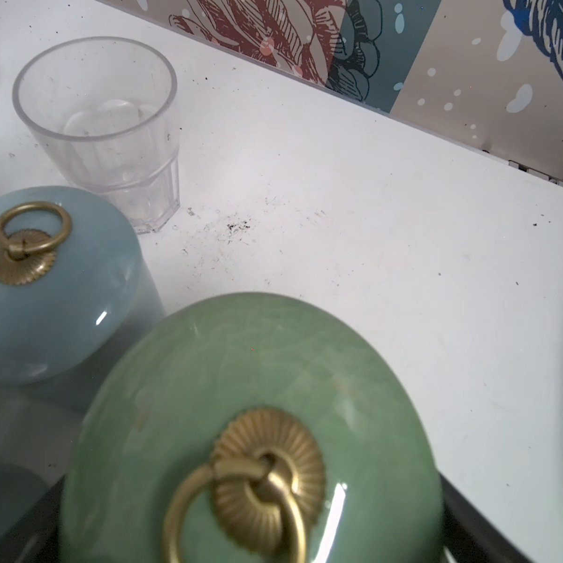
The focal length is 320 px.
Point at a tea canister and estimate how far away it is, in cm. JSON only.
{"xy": [253, 446], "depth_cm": 6.2}
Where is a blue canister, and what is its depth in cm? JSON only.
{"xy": [36, 300], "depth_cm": 10.9}
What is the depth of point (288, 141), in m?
0.289
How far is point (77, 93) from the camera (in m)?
0.196
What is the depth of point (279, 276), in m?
0.227
